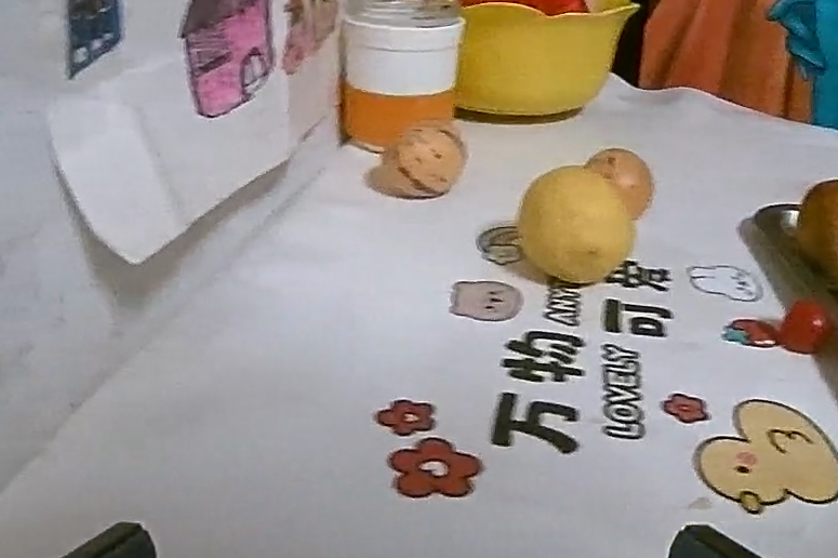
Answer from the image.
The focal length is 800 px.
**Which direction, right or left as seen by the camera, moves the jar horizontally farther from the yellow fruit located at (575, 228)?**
left

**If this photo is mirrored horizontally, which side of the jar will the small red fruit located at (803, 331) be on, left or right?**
left

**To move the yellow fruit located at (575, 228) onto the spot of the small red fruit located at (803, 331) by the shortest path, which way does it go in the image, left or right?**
right

